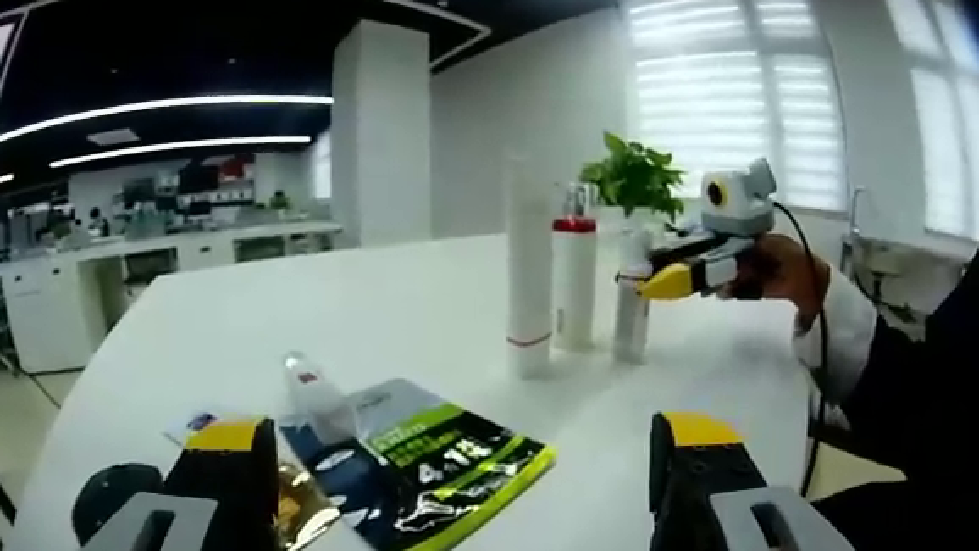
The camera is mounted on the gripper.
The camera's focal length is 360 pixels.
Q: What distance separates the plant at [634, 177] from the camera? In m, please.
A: 0.966m
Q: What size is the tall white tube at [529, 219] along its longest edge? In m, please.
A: 0.160m
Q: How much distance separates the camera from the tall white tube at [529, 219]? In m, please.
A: 0.272m
